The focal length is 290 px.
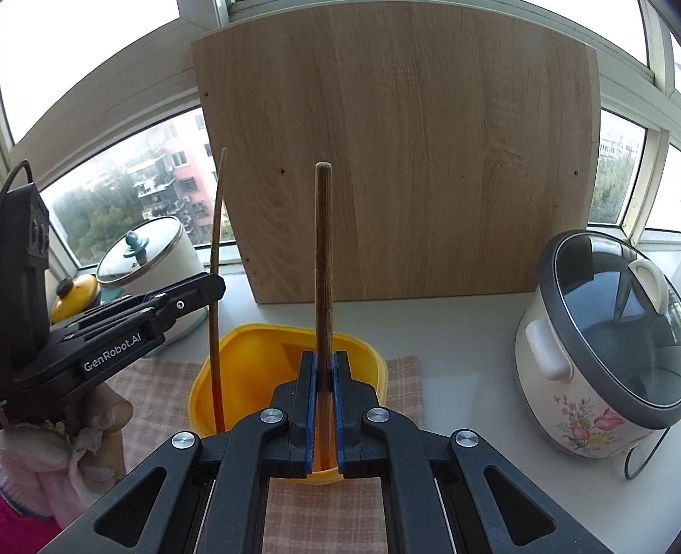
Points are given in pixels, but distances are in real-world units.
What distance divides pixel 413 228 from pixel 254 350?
24.9 centimetres

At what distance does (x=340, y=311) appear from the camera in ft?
1.413

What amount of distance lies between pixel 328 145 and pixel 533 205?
0.953ft

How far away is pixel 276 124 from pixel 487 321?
0.391m

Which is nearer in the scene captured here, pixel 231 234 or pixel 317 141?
pixel 317 141

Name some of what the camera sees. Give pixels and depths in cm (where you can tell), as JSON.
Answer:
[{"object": "darker wooden chopstick", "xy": [323, 274]}, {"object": "yellow plastic tub", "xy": [246, 353], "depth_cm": 24.2}]

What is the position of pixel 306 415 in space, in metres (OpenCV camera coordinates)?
(-0.010, 0.042, 0.080)

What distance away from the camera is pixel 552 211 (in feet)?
1.071

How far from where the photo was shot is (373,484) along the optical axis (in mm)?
240

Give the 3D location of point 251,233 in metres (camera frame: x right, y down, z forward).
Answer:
(-0.124, -0.061, 0.385)

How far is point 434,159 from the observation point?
31.2cm

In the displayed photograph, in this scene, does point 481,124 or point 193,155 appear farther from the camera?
point 193,155

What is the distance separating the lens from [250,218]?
1.219 feet

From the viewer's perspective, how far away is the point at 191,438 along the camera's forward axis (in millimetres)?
63

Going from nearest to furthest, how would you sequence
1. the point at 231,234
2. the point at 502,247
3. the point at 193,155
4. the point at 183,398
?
the point at 183,398, the point at 502,247, the point at 193,155, the point at 231,234

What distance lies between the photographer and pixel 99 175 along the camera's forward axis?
43.2 cm

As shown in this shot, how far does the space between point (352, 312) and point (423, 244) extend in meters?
0.144

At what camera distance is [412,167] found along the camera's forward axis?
12.59 inches
